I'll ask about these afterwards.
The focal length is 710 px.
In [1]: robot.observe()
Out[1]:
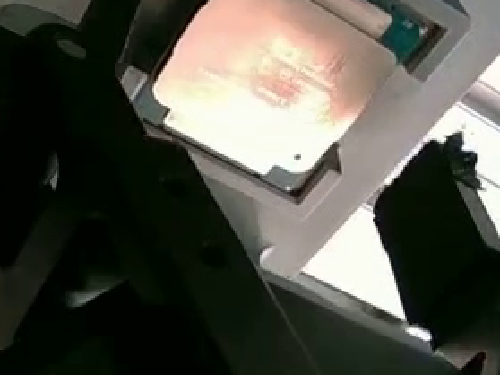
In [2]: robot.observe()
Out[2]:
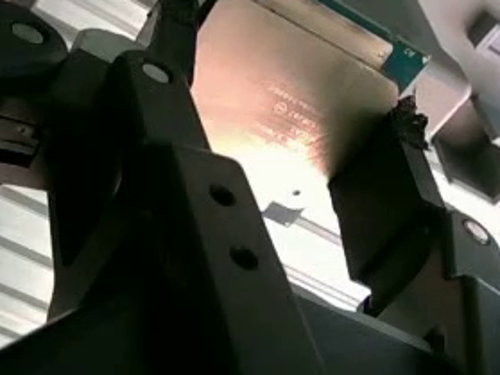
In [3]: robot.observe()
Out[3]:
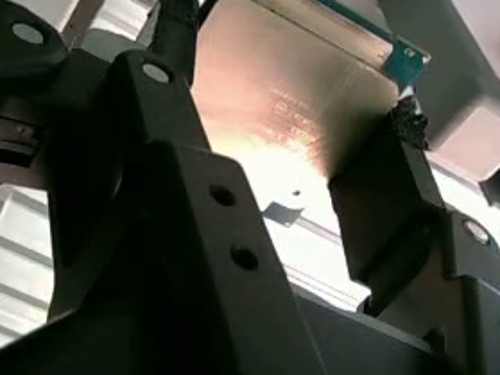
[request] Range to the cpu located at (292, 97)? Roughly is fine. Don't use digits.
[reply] Fourteen centimetres.
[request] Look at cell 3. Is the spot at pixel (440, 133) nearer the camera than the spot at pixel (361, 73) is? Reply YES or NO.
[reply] NO.
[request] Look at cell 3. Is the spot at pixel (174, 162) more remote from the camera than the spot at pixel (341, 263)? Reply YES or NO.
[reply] NO.
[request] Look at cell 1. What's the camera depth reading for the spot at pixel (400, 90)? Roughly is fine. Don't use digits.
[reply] Seventeen centimetres.
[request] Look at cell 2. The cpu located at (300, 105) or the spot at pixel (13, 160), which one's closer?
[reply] The spot at pixel (13, 160).
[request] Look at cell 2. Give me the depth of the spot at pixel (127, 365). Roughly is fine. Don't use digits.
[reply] Seven centimetres.
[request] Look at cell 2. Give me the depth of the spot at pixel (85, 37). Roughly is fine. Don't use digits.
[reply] Twelve centimetres.
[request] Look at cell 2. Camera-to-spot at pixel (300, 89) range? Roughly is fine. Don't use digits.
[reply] Fourteen centimetres.
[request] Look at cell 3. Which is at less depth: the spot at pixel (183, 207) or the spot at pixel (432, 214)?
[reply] The spot at pixel (183, 207).
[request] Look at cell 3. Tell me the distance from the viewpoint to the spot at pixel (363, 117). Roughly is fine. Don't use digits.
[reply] Fifteen centimetres.
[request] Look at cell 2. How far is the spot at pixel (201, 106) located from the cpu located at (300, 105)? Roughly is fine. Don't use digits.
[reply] Two centimetres.
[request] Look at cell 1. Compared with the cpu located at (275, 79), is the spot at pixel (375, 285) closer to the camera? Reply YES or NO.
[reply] NO.
